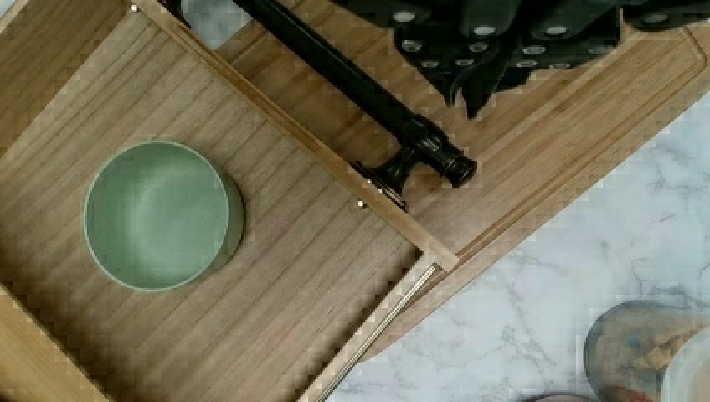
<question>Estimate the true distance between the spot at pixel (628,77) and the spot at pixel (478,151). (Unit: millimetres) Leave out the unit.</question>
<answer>136</answer>
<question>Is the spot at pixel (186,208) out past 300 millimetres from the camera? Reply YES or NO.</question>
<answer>YES</answer>
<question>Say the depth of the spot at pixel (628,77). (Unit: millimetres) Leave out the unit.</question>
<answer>427</answer>
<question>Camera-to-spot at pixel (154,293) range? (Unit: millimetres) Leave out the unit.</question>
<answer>429</answer>
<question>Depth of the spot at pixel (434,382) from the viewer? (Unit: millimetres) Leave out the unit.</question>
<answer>433</answer>
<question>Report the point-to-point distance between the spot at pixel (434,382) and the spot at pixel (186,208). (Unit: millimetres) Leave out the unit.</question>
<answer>252</answer>
